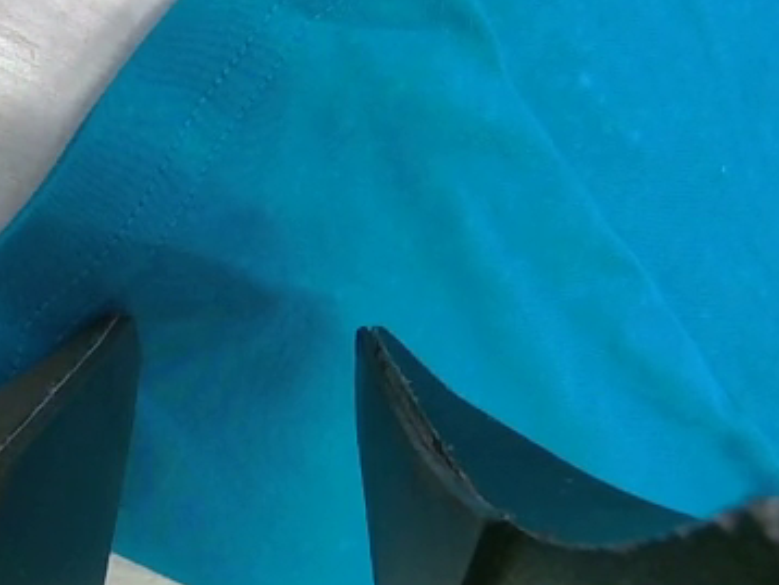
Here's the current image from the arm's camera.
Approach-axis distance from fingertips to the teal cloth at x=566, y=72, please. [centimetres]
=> 6.8 centimetres.
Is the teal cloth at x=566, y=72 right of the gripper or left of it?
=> Right.
